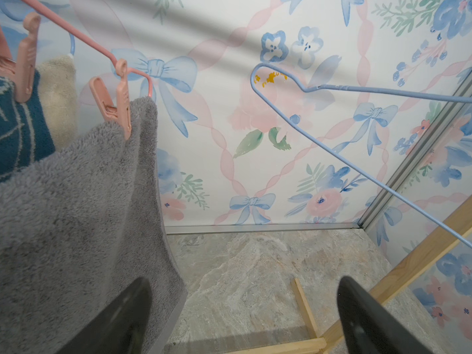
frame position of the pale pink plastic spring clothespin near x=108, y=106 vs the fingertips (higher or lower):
higher
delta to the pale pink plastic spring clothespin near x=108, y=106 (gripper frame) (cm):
12 to the left, then 4 up, then 14 forward
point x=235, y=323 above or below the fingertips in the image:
below
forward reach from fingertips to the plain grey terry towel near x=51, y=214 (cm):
5
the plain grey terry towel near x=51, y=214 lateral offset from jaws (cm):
12 to the left
